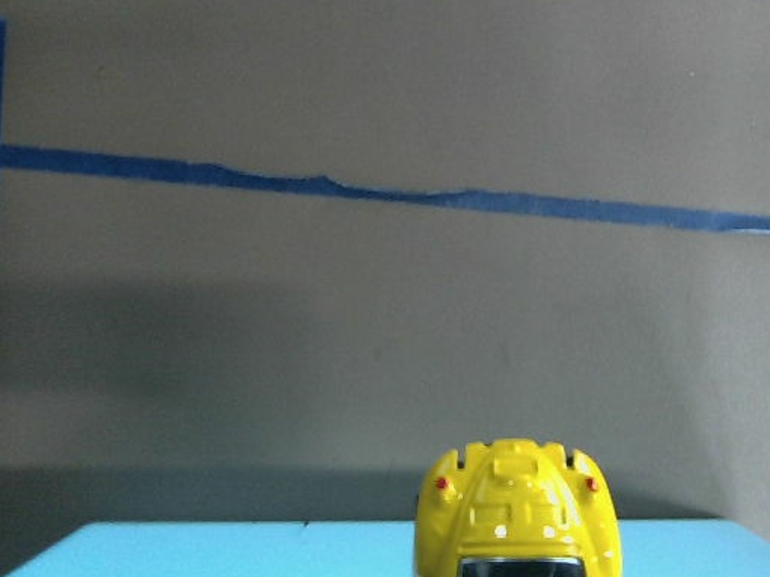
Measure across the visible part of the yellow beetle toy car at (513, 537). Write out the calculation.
Actual span ≈ 4.3 cm
Edge pixels: (415, 537), (618, 537)
Span in pixels = 618 - 415 = 203 px
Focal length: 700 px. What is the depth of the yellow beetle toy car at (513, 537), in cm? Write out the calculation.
Distance = focal length · actual span / span in pixels = 700 · 4.3 / 203 = 14.8 cm
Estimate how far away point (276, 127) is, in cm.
30.2
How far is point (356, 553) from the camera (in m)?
0.27
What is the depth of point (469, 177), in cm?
31.0
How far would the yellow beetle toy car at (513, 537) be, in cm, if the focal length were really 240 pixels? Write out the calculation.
Distance = focal length · actual span / span in pixels = 240 · 4.3 / 203 = 5.1 cm
